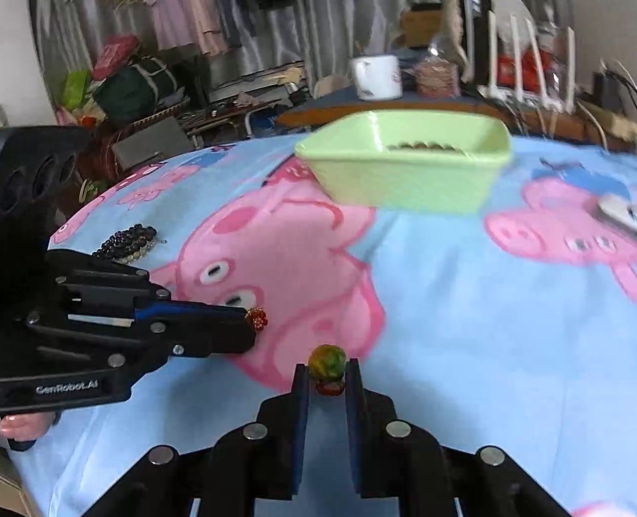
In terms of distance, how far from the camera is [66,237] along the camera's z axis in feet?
1.45

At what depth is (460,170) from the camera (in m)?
0.18

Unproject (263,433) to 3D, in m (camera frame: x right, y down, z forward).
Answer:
(-0.015, 0.047, 0.072)

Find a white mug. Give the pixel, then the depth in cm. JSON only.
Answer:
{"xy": [376, 77], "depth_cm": 45.7}

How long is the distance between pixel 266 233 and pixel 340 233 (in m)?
0.06

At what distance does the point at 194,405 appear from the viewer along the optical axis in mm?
130

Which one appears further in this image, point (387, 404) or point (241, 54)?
point (241, 54)

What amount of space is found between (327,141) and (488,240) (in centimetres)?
17.6

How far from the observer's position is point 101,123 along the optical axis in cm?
174.0

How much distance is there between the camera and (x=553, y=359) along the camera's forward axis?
10.6 centimetres

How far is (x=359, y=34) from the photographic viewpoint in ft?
4.62

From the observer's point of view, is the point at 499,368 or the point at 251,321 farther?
the point at 251,321

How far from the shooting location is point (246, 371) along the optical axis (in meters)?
0.14

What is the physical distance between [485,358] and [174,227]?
0.31 meters

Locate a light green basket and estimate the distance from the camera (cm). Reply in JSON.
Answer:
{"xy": [404, 182], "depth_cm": 20.7}

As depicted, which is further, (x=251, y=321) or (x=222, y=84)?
(x=222, y=84)

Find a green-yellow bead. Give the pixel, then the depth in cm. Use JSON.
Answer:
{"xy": [326, 361], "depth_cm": 12.0}

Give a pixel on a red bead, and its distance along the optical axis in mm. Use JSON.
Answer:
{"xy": [257, 319], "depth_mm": 157}

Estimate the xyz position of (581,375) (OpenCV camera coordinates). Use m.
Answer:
(0.122, 0.049, 0.094)

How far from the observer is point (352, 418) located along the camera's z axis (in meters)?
0.08

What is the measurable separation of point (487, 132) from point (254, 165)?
0.991ft
